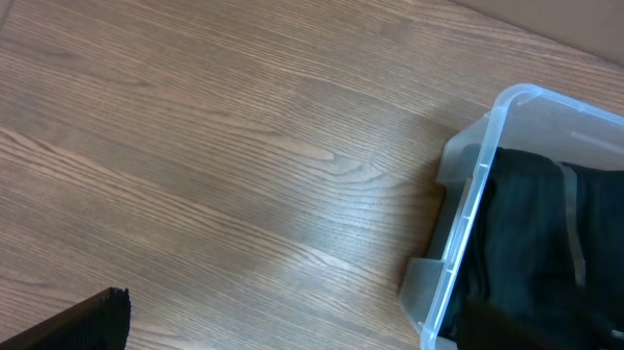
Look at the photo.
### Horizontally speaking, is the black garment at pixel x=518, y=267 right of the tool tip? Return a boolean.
true

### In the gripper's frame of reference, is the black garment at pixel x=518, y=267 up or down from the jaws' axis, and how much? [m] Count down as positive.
0.136

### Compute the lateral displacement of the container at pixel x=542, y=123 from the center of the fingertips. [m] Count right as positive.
0.258

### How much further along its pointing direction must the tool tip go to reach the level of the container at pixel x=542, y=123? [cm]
27.1

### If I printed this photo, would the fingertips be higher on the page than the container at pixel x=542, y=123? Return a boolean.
false

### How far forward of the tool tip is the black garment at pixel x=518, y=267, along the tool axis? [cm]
18.5

